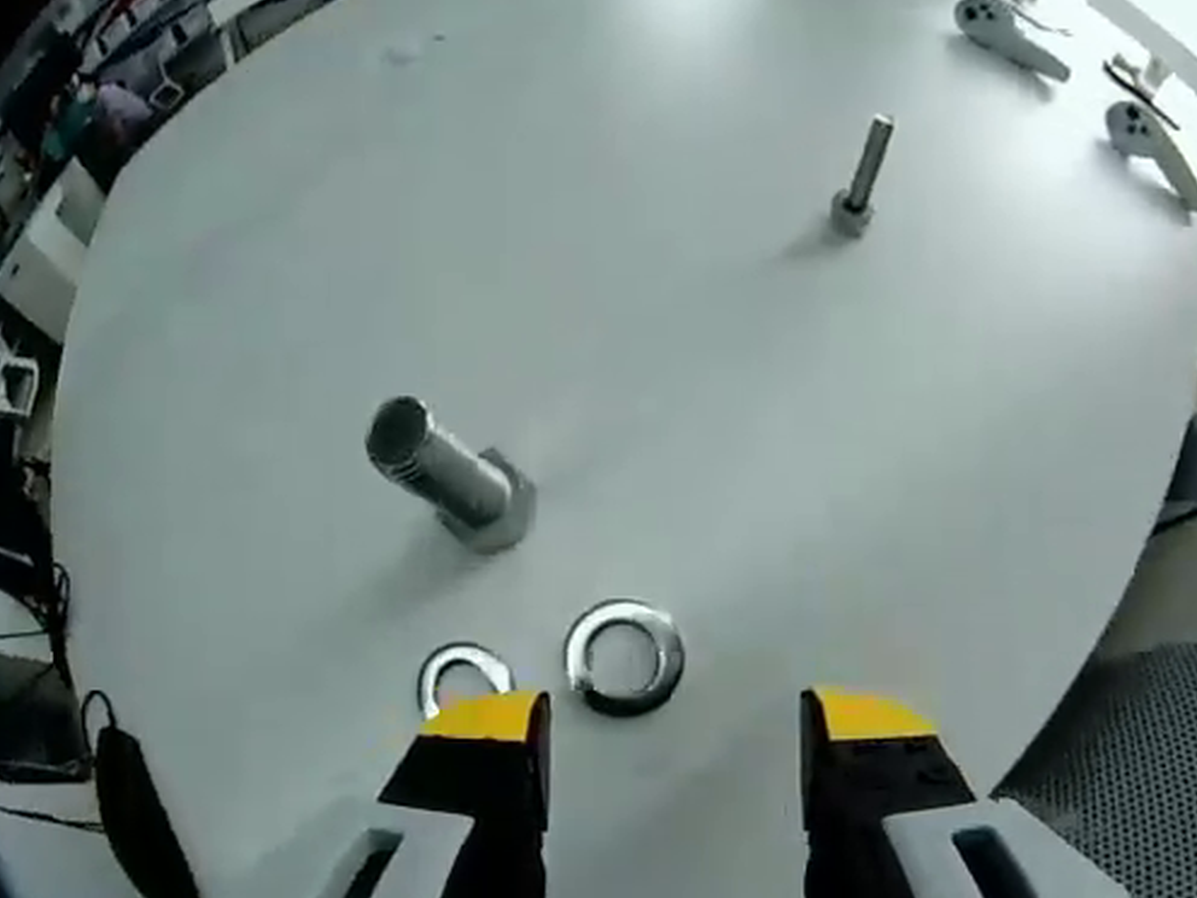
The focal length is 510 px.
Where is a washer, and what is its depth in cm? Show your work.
Position in the image: (650, 621)
Edge pixels: (565, 657), (684, 657)
Size in the image = 684 - 565 = 119 px
Actual size ~ 3.6 cm
Distance = focal length * actual size / size in the image = 510 * 3.6 / 119 = 15.4 cm
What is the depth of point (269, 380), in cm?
18.2
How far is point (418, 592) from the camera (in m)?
0.154
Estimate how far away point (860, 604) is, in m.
0.152
